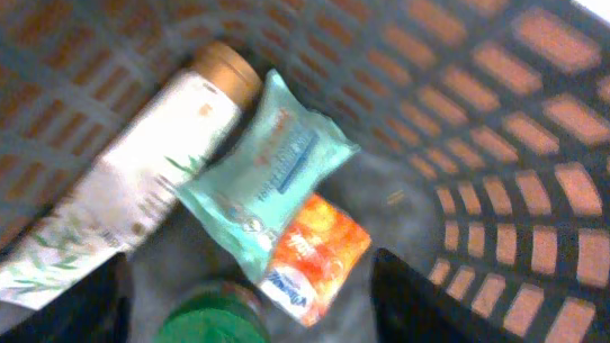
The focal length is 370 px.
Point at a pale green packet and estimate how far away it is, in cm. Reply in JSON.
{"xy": [244, 198], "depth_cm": 23.2}
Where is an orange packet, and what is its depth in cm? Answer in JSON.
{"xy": [324, 242], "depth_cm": 24.5}
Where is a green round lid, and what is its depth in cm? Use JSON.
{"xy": [214, 319], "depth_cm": 17.7}
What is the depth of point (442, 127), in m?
0.20
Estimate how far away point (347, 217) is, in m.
0.25
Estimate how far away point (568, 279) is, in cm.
16.2
